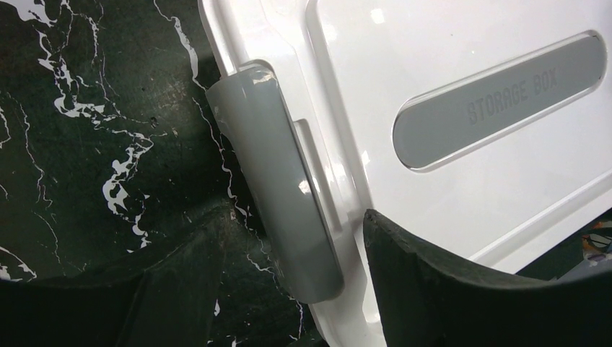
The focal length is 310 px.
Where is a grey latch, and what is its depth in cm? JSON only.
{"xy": [245, 97], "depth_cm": 11.7}
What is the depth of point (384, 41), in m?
0.149
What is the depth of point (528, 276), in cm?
43.2
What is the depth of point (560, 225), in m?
0.196
